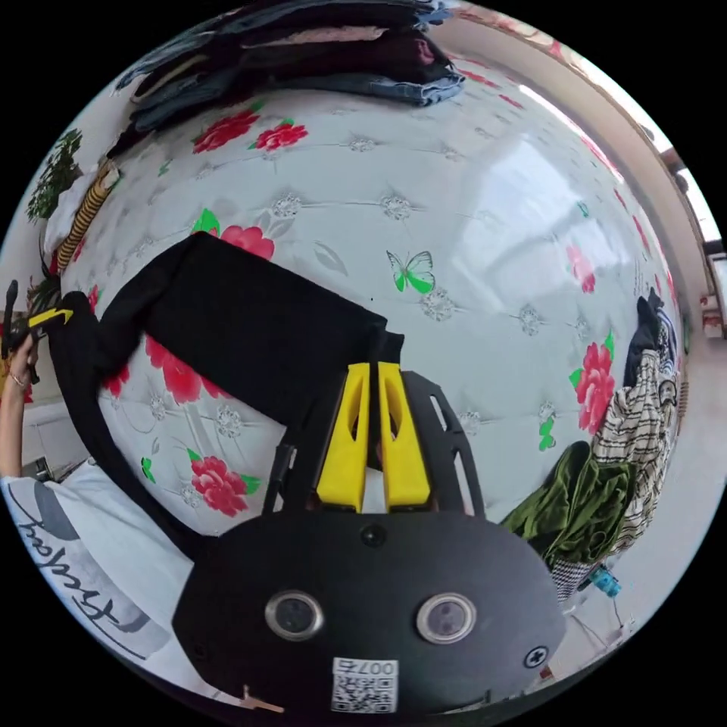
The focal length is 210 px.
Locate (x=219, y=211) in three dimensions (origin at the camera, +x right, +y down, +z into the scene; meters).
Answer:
(-0.190, -0.210, 0.194)

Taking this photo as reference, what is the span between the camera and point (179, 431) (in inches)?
8.03

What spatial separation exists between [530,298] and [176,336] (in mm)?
439

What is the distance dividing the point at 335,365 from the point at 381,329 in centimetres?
5.6

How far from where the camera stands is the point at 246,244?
197 mm

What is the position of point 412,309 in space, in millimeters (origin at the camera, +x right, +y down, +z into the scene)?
(48, -63, 206)

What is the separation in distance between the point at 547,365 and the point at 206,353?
1.354ft

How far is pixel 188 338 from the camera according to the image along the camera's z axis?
19.9cm

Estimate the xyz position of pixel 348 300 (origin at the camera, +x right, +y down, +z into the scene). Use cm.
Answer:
(-1.6, -7.0, 20.3)

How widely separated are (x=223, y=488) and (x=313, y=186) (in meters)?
0.39

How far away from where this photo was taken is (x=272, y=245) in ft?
0.65

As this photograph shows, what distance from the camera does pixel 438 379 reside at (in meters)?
0.21

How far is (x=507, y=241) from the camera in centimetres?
20.6

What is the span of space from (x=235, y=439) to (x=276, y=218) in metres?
0.26

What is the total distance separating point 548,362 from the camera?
0.22 meters

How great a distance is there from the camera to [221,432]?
0.20m

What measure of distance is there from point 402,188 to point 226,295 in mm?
242

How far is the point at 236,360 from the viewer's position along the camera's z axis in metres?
0.20
